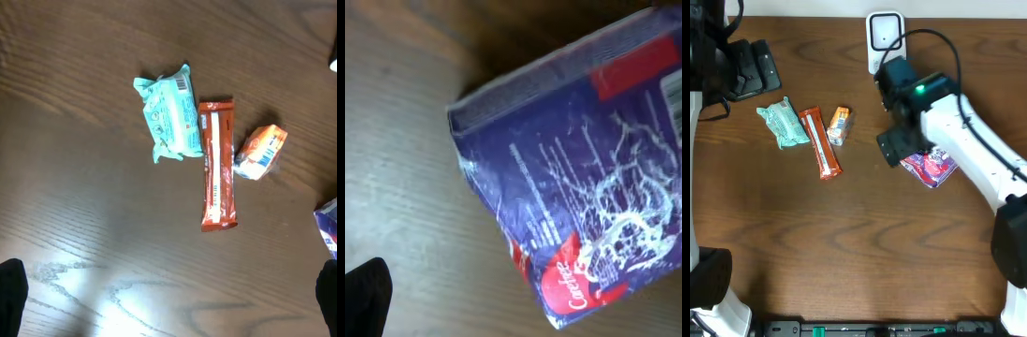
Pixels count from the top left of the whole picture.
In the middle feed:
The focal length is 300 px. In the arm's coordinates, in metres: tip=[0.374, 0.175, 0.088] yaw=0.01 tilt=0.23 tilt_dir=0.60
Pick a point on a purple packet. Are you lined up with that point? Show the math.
Purple packet: pixel (604, 178)
Where the gripper would land: (518, 219)
Error right in the image ≈ 0.036 m
Error up in the image ≈ 0.018 m
Image right, in the arm's axes = (cos(yaw), sin(yaw)) = (cos(0.01), sin(0.01)) = (1.000, 0.010)
Image up, in the arm's axes = (-sin(yaw), cos(yaw)) = (-0.010, 1.000)
Move = error right × image right + error up × image up = 0.036 × (1.000, 0.010) + 0.018 × (-0.010, 1.000) = (0.036, 0.018) m
Goal = tip + move = (0.374, 0.175) + (0.036, 0.018) = (0.410, 0.193) m
Length of the move = √(0.036² + 0.018²) = 0.040 m
Lined up (within 0.02 m)? 0.040 ≥ 0.02, so no
